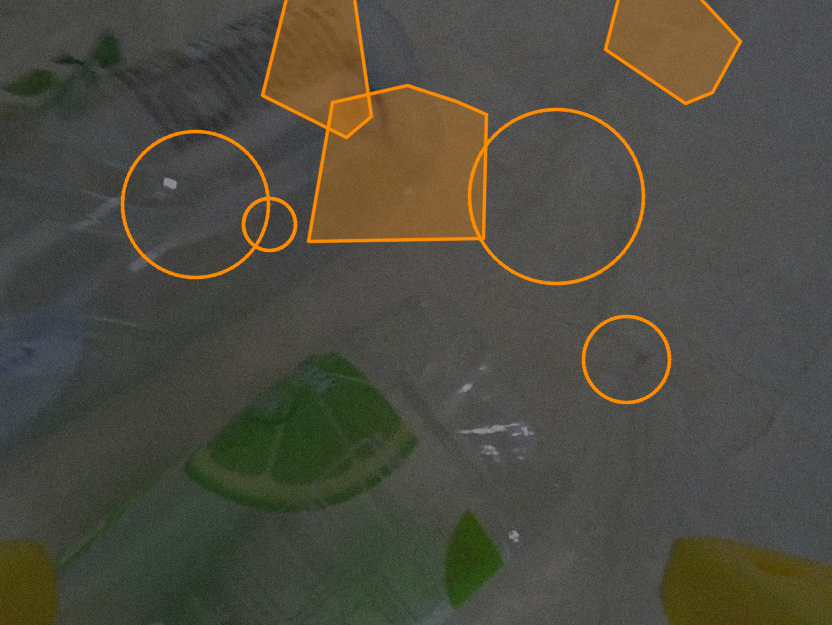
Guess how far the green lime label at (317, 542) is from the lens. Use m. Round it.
Roughly 0.10 meters from the viewpoint.
